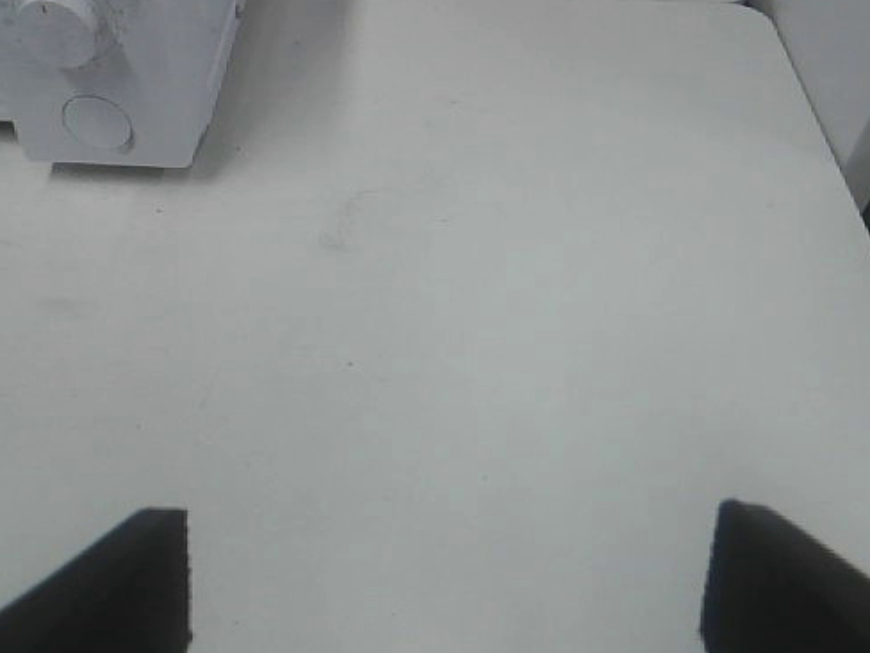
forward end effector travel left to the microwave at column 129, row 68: 15.0 inches
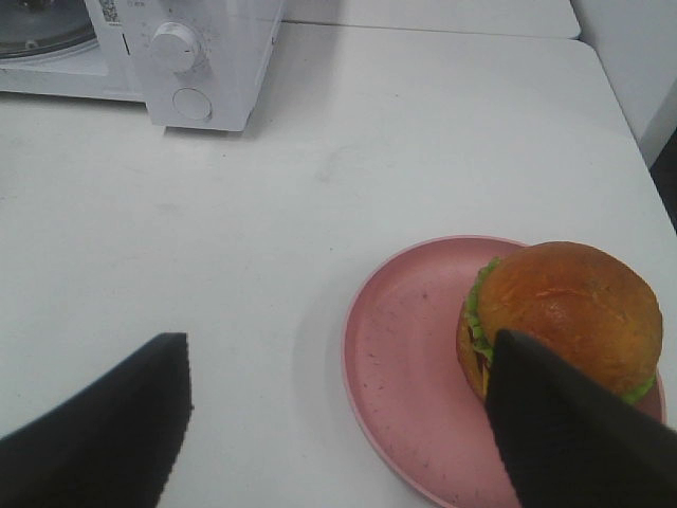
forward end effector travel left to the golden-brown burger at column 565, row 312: 6.4 inches
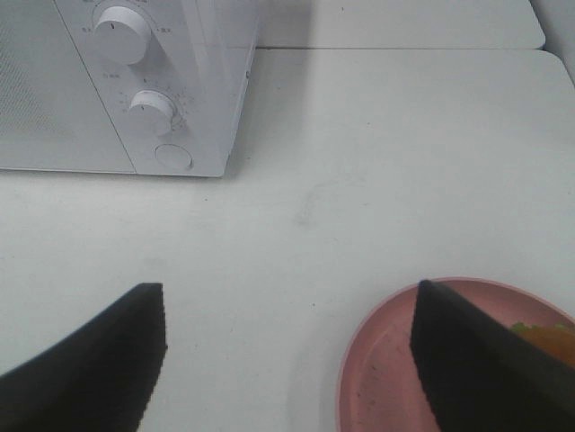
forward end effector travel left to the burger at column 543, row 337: 5.0 inches
